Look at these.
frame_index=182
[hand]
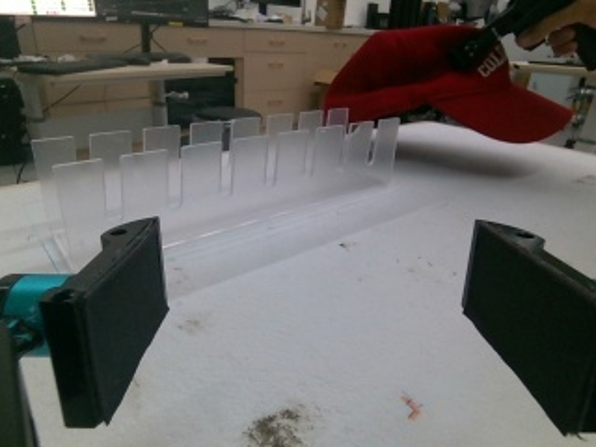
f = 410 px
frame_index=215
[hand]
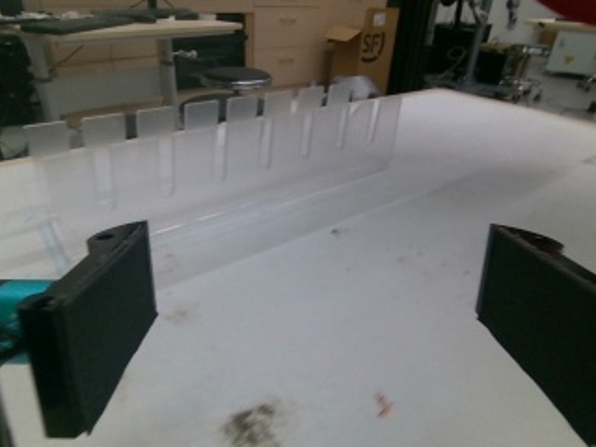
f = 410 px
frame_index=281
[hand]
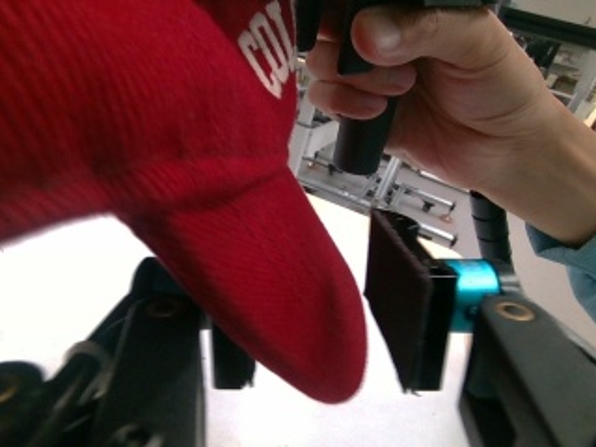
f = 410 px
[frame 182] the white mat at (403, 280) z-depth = 10.4in
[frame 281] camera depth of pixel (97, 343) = 2.5in
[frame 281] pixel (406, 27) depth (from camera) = 5.3in
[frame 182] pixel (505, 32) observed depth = 16.8in
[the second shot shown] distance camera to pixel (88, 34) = 52.5in
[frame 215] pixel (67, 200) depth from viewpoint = 9.1in
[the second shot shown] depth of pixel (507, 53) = 120.1in
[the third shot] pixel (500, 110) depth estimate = 7.1in
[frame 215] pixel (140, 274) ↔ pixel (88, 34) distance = 61.7in
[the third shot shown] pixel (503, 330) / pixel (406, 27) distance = 4.2in
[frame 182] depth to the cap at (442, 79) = 18.2in
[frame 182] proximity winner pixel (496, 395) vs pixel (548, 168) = pixel (496, 395)
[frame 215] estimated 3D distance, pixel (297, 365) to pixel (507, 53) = 138.1in
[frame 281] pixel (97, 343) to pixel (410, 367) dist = 2.3in
